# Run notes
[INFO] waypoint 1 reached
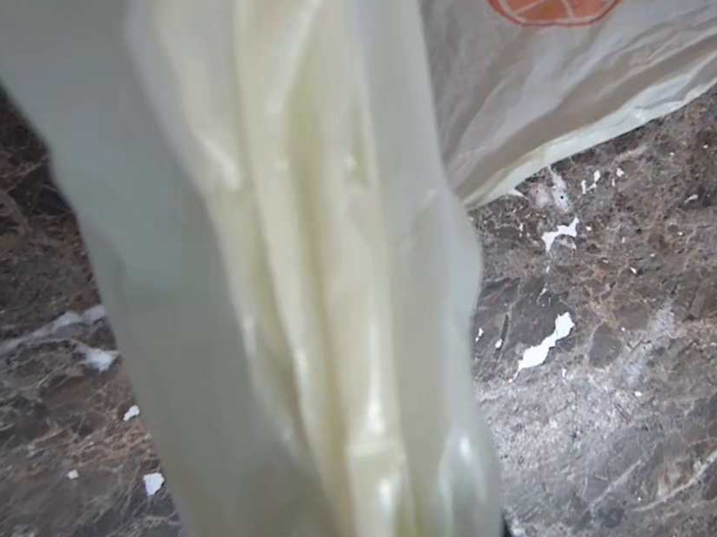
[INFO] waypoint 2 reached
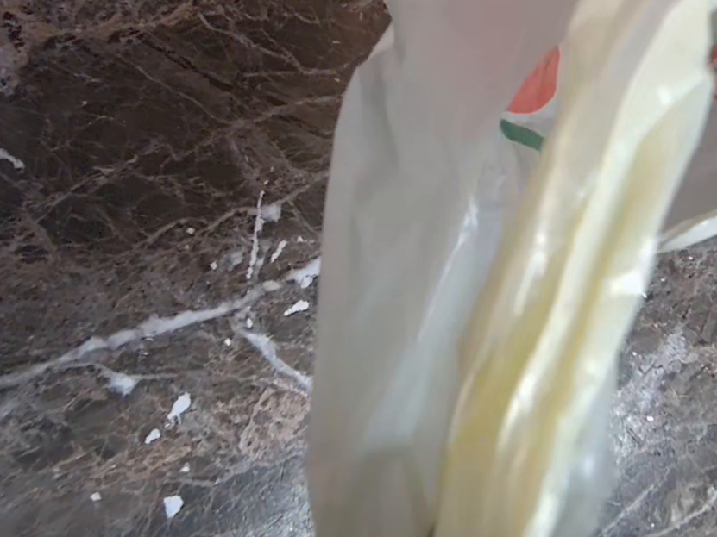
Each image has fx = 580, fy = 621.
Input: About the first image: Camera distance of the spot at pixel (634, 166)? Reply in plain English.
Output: I'd estimate 241 mm.
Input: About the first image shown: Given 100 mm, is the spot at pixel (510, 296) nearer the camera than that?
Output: No
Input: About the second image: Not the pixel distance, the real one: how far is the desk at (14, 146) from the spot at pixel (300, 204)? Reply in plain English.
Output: That's roughly 93 mm.
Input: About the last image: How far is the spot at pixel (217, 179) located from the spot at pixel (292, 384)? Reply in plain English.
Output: It's about 75 mm.
